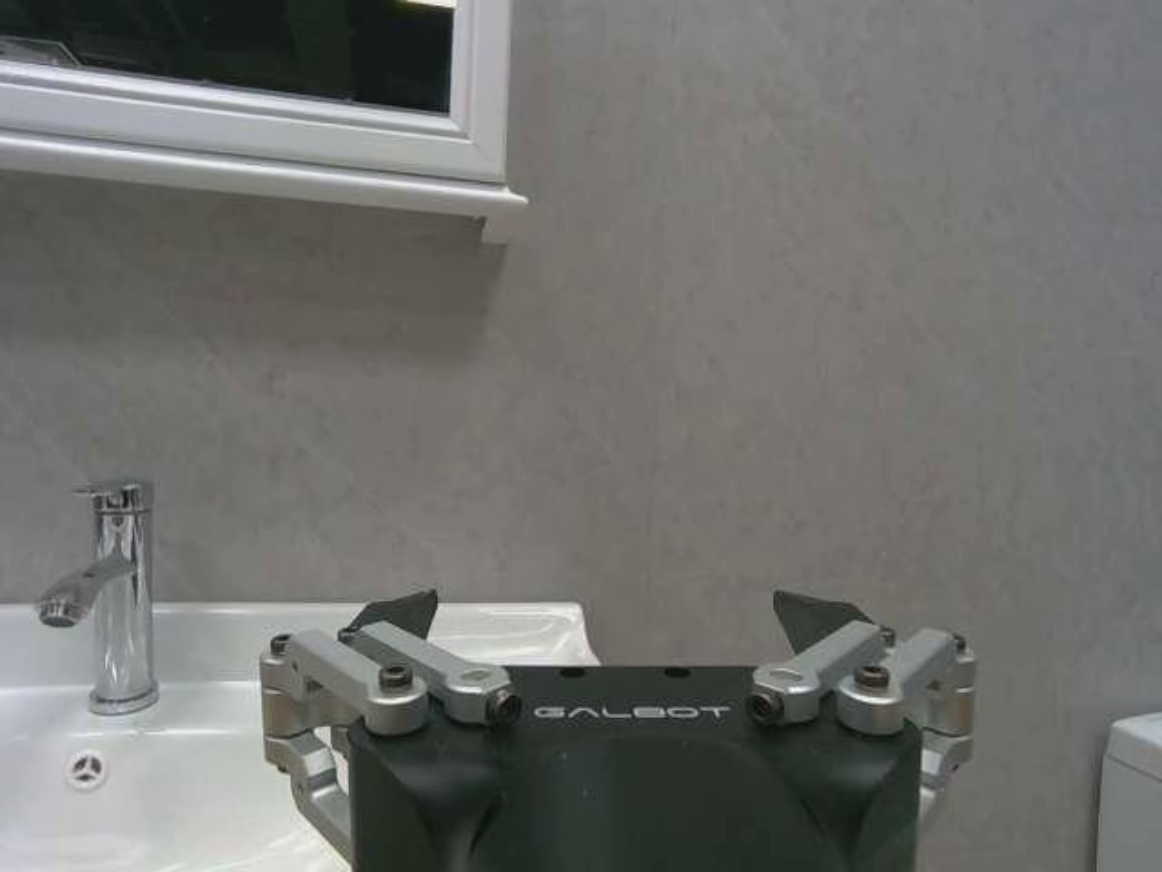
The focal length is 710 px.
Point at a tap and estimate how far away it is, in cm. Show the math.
Pixel: (111, 589)
Endpoints: (93, 484), (97, 713)
Apparent size = √((97 - 93)² + (713 - 484)²) = 229 px
Real size ≈ 19.4 cm
Distance from the camera = focal length × real size / apparent size = 710 × 19.4 / 229 = 60.1 cm
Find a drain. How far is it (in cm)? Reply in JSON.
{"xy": [86, 771], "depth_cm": 53.9}
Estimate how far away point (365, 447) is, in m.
0.701
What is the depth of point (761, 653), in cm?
79.5
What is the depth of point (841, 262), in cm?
80.6
